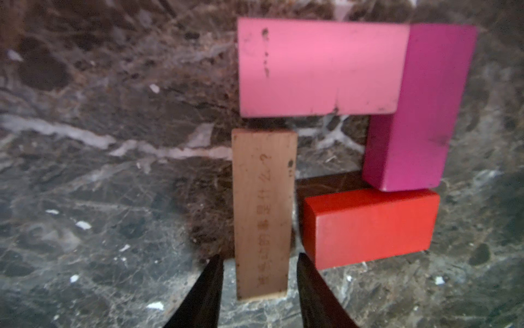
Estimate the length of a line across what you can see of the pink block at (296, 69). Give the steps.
True span ≈ 6.0 cm
Endpoints: (239, 67), (402, 73)
Span in the image = √((402 − 239)² + (73 − 67)²) = 163 px
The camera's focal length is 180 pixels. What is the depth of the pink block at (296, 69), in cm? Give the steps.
Distance from the camera = focal length × true span ÷ span in the image = 180 × 6.0 ÷ 163 = 6.6 cm
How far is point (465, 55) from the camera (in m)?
0.07
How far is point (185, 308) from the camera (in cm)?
6.2
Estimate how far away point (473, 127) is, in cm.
9.5
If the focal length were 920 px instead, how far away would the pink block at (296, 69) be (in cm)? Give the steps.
Distance from the camera = focal length × true span ÷ span in the image = 920 × 6.0 ÷ 163 = 33.9 cm
